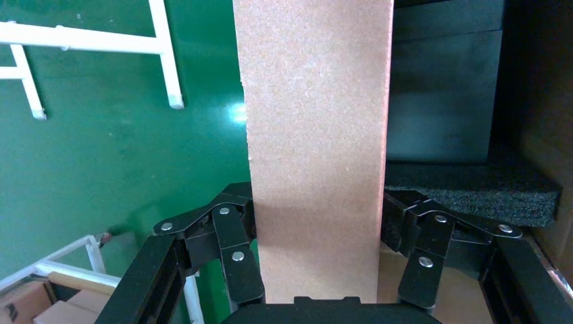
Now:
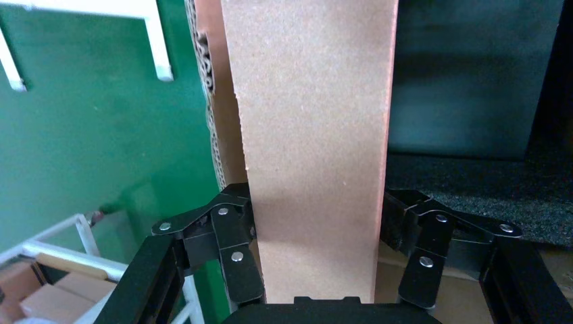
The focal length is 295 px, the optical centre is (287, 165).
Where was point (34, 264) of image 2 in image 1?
[46, 283]
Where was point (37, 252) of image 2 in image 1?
[49, 271]
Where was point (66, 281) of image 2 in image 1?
[77, 298]
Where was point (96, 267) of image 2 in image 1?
[106, 284]
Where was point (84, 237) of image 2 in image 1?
[93, 257]
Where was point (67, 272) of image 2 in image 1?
[78, 290]
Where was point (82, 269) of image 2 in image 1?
[92, 287]
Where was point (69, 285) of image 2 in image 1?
[80, 302]
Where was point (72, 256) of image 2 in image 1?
[83, 275]
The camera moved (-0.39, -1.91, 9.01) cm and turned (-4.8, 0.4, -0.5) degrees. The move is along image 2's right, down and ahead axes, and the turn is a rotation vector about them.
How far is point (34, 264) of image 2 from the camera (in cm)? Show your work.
Match in image 1: (46, 283)
Lens distortion: small
Corrected for the turn = (46, 283) rotated by (4.8, -0.4, 0.5) degrees = (49, 254)
Disparity in x = 49 - 34 = 15 px
Pixels from centre = 49 - 287 = -238 px
Depth = (focal length × move right - pixels from centre × move ahead) / disparity = (295 × (-0.39) - (-238) × 9.01) / 15 = (-115.05 - (-2144.38)) / 15 = 2029.33 / 15 = 135.3 cm
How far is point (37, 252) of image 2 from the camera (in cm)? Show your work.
Match in image 1: (49, 271)
Lens distortion: small
Corrected for the turn = (49, 271) rotated by (4.8, -0.4, 0.5) degrees = (51, 242)
Disparity in x = 51 - 37 = 14 px
Pixels from centre = 51 - 287 = -236 px
Depth = (focal length × move right - pixels from centre × move ahead) / disparity = (295 × (-0.39) - (-236) × 9.01) / 14 = (-115.05 - (-2126.36)) / 14 = 2011.31 / 14 = 143.7 cm
